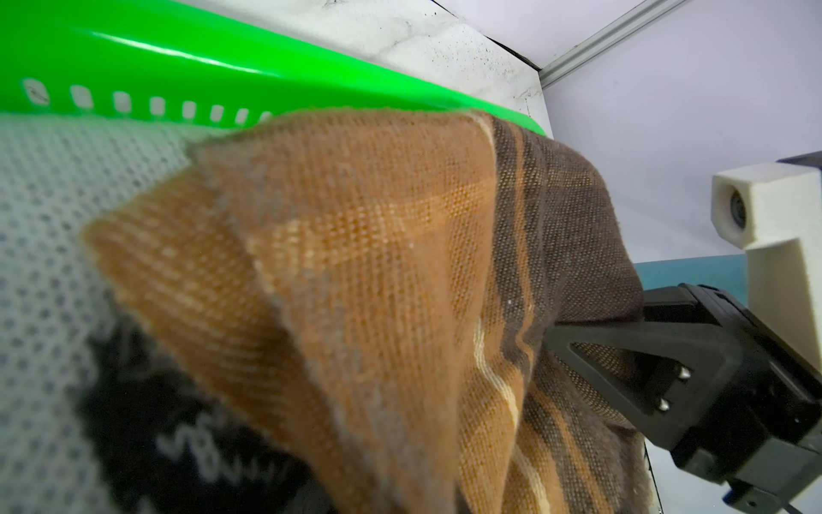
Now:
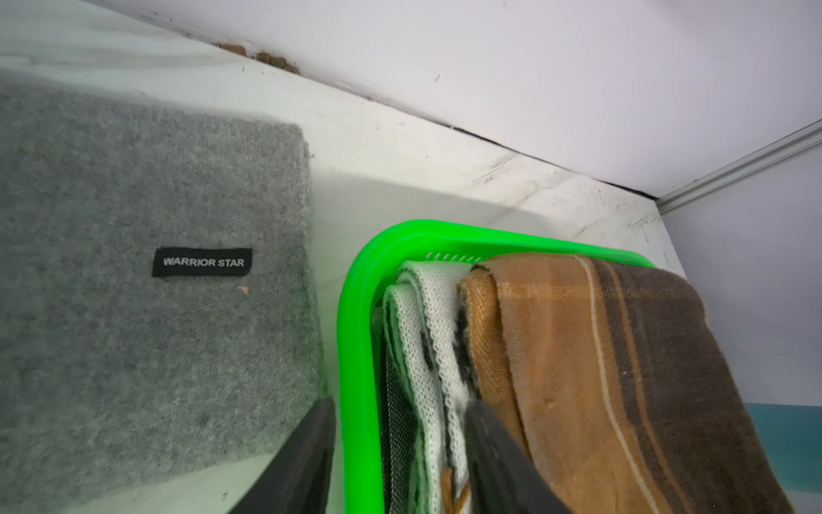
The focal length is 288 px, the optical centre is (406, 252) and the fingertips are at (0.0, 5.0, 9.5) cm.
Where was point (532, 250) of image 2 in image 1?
[392, 104]
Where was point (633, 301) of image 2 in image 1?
[536, 191]
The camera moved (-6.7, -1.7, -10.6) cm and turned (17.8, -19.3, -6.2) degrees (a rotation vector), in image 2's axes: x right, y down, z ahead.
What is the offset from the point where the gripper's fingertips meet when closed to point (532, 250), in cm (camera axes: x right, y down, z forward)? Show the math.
In image 1: (392, 104)
Lens distortion: small, but non-square pixels can throw off triangulation
Estimated depth ≈ 23.3 cm
Right of the camera = (x - centre x) × depth / focal length = (532 - 406) × 23.3 / 288 = 10.2 cm
Down from the camera = (y - centre y) × depth / focal length = (250 - 252) × 23.3 / 288 = -0.2 cm
From the fingertips = (right, down, depth) - fingertips = (10.2, -0.2, 23.3) - (0.0, 5.0, 9.5) = (10.2, -5.2, 13.8) cm
Between the fingers? no
